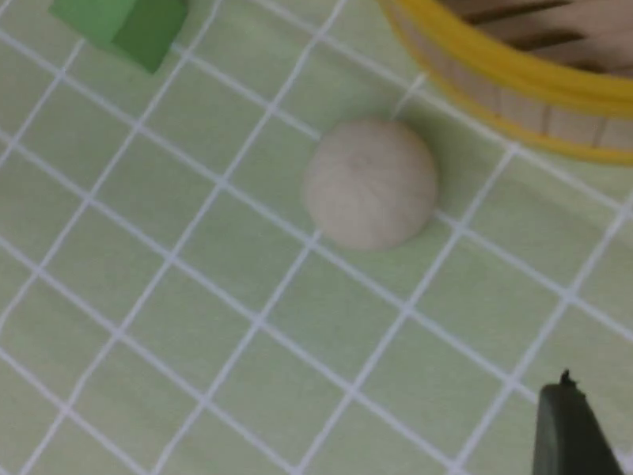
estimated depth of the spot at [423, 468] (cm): 28
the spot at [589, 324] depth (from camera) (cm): 27
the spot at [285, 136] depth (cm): 33
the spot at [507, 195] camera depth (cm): 29
